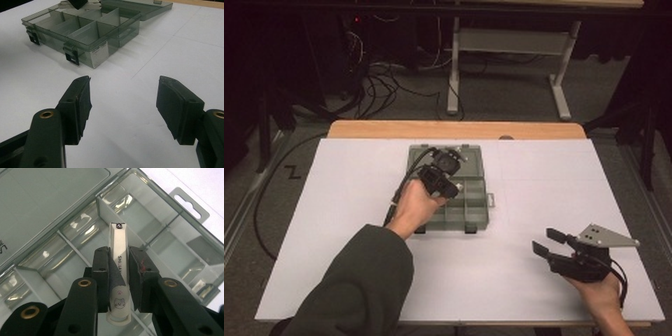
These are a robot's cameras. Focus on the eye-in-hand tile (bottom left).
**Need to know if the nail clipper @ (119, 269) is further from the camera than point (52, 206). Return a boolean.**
False

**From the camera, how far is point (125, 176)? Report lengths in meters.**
Approx. 0.147 meters.

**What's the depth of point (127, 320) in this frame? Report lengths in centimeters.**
Approx. 9.0 centimeters.

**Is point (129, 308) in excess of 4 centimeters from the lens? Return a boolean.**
True

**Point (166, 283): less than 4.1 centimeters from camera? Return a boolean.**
False

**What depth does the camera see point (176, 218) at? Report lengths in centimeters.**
Approx. 15.4 centimeters.

